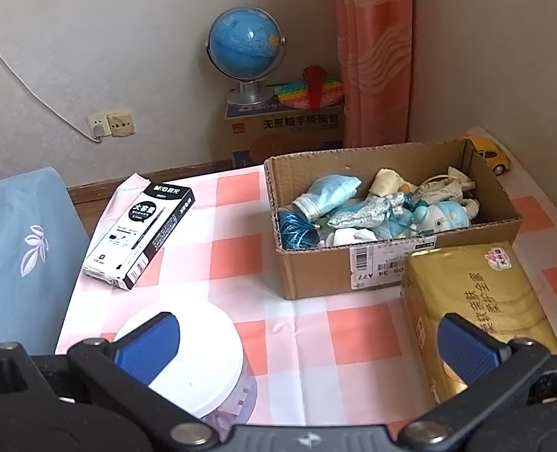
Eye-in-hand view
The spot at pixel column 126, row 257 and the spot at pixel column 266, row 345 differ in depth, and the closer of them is the spot at pixel column 266, row 345.
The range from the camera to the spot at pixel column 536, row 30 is 0.378 m.
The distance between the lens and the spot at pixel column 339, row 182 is 0.357 m.
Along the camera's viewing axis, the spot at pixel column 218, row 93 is 1.257 m out.
